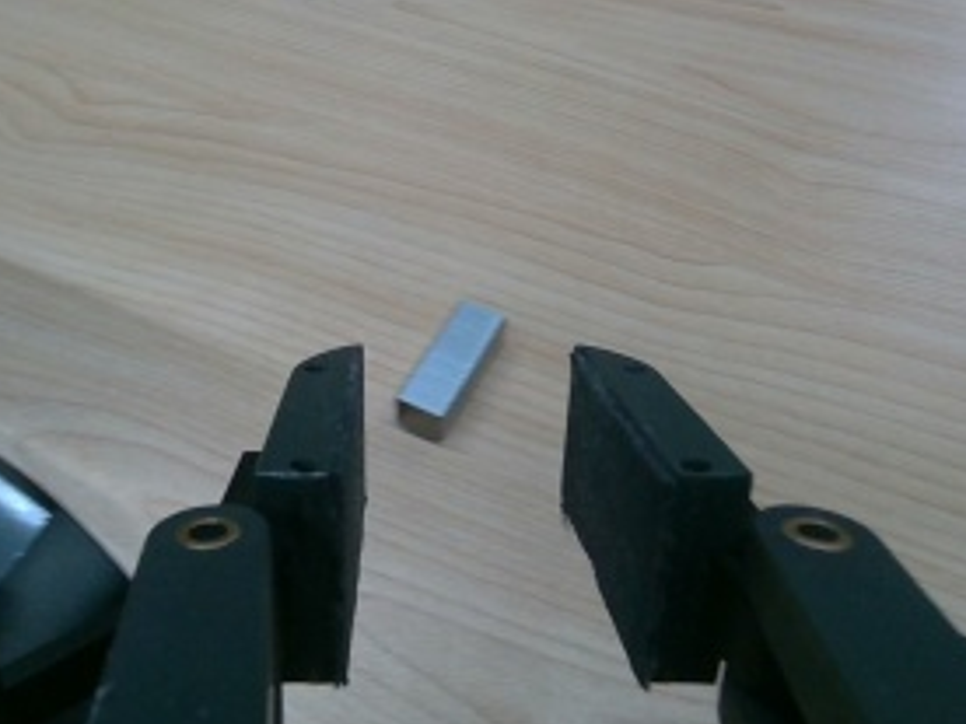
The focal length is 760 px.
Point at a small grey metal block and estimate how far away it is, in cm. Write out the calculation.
Pixel: (449, 368)
Edge pixels: (425, 355), (473, 383)
Apparent span = √((473 - 425)² + (383 - 355)²) = 56 px
Physical span ≈ 1.4 cm
Distance from the camera = focal length × physical span / apparent span = 760 × 1.4 / 56 = 19.0 cm
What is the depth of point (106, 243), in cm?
22.6
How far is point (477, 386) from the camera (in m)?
0.189
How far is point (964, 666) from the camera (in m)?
0.054
